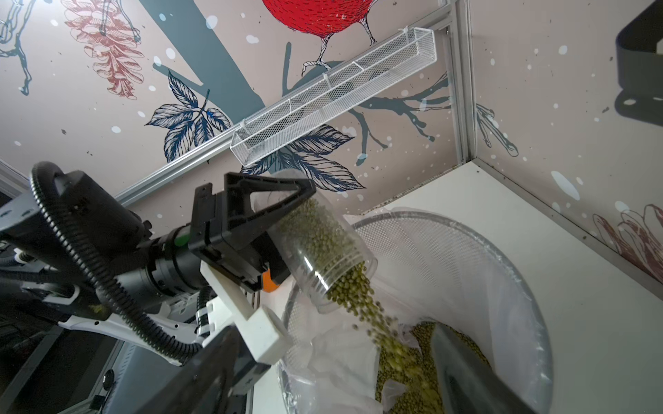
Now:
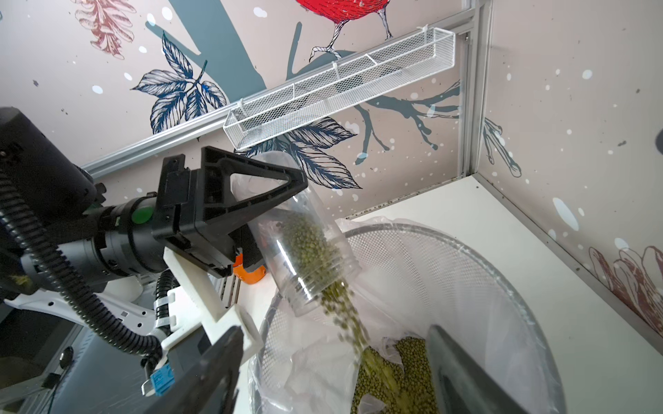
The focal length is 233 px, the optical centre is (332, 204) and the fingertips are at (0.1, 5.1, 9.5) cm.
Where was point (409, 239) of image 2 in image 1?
[408, 225]
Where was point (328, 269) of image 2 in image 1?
[340, 260]
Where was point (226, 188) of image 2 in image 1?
[246, 204]
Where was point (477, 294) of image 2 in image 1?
[474, 266]
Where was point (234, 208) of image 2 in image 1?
[253, 217]
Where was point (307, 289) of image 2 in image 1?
[323, 280]
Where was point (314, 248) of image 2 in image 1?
[325, 245]
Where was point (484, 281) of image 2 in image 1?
[477, 252]
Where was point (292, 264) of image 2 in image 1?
[308, 260]
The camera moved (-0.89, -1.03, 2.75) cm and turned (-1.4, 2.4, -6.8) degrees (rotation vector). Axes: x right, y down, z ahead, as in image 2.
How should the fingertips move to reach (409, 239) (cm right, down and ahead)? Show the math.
Same point in image 1: (408, 225)
Lens distortion: small
Without the rotation = (408, 225) rotated by (1.4, -2.4, 6.8) degrees = (395, 227)
Parallax in x = 395 - 409 = -14 px
Pixels from centre = 395 - 332 = 63 px
Depth = (focal length * move right - pixels from centre * move ahead) / parallax = (233 * (-0.89) - 63 * 2.75) / (-14) = (-207.37 - 173.25) / (-14) = -380.62 / (-14) = 27.2 cm
Right of the camera ~ 8.9 cm
Down from the camera ~ 3.8 cm
From the fingertips = (right, down, depth) - fingertips = (8.9, 3.8, 27.2) - (0.1, 5.1, 9.5) = (8.8, -1.3, 17.7) cm
Between the fingers? no
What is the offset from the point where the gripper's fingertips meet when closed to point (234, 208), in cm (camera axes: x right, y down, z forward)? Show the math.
Same point in image 1: (253, 217)
Lens distortion: small
Without the rotation = (253, 217) rotated by (1.4, -2.4, 6.8) degrees = (241, 201)
Parallax in x = 241 - 234 = 7 px, too small to triangulate
Depth ~ 16.1 cm
Right of the camera = (x - centre x) * depth / focal length = (234 - 332) * 16.1 / 233 = -6.8 cm
Down from the camera = (y - centre y) * depth / focal length = (208 - 204) * 16.1 / 233 = 0.3 cm
From the fingertips = (right, down, depth) - fingertips = (-6.8, 0.3, 16.1) - (0.1, 5.1, 9.5) = (-6.9, -4.8, 6.6) cm
Between the fingers? no
